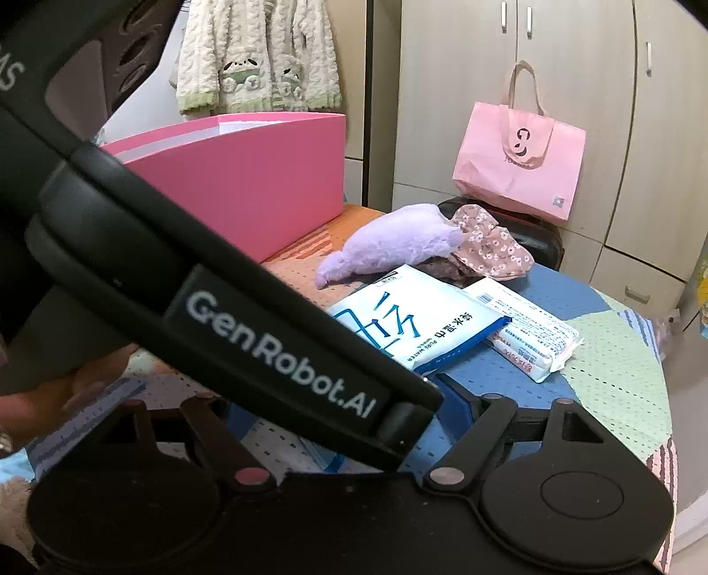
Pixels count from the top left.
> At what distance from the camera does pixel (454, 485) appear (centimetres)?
Pixel (454, 485) sits about 5.4 cm away.
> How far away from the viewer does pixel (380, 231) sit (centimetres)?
Roughly 22.1 cm from the viewpoint.
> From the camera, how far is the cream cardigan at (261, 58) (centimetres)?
Roughly 76.2 cm from the viewpoint.
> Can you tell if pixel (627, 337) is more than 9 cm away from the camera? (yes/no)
Yes.
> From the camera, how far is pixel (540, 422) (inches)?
Approximately 3.1 in.
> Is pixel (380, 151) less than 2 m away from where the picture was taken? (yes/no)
Yes.
